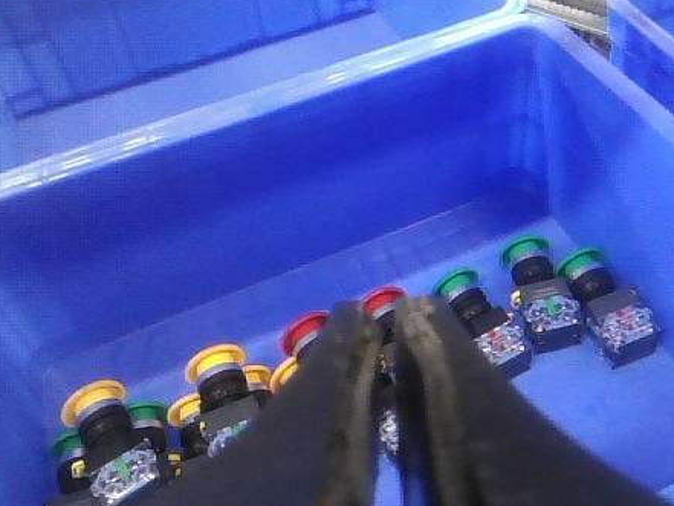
Depth-wise, the spot at pixel (434, 228) exceeds the spot at pixel (515, 363) by 4.0 in.
From the viewpoint of this photo, the spot at pixel (410, 164) is 21.7 in away.
The Euclidean distance from the spot at pixel (69, 138) to the spot at pixel (515, 363) measures 19.0 in.
The z-distance from the camera to the spot at pixel (69, 138) is 29.1 in.
The spot at pixel (129, 81) lies at a distance from the spot at pixel (410, 164) of about 14.6 in.
The spot at pixel (217, 208) is at a depth of 20.3 in.
The spot at pixel (670, 364) lies at roughly 19.3 in from the camera.
The camera sees the spot at pixel (129, 81) at a depth of 30.7 in.
